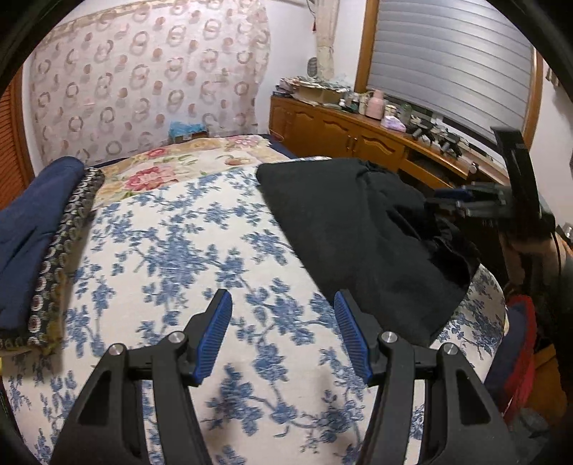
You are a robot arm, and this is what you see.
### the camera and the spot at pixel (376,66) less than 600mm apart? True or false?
False.

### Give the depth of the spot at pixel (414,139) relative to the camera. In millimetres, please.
1088

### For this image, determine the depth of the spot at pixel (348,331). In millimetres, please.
88

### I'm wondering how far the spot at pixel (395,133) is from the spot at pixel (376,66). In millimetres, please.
891

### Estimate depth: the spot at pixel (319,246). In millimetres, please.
243

